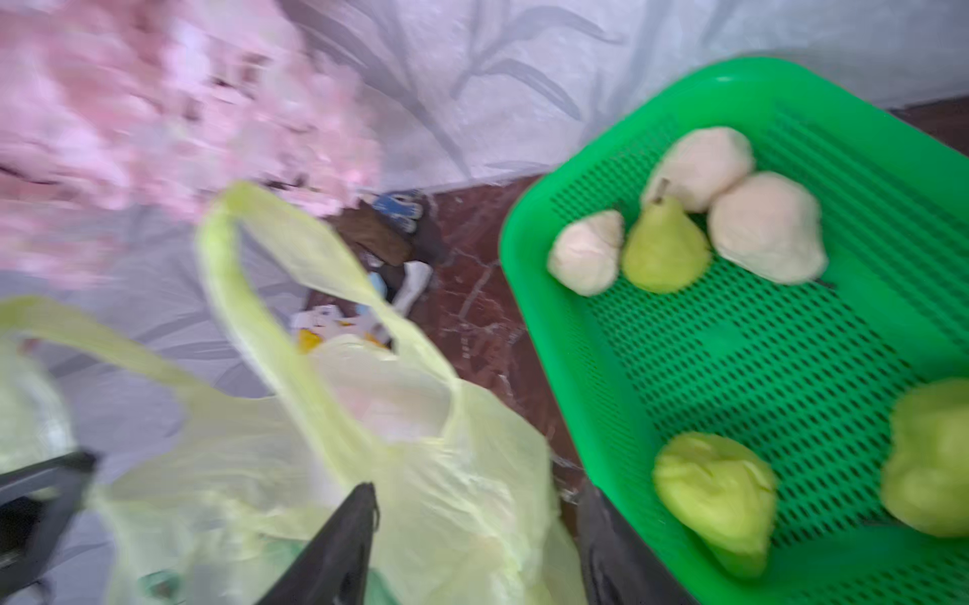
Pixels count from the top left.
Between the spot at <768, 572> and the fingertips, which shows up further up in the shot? The fingertips.
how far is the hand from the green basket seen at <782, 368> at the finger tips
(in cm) About 31 centimetres.
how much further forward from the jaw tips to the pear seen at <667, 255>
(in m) About 0.22 metres.
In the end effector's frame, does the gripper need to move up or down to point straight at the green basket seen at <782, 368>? Down.
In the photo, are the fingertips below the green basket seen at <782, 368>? Yes.
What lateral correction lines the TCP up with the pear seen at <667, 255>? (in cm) Right by 17 centimetres.
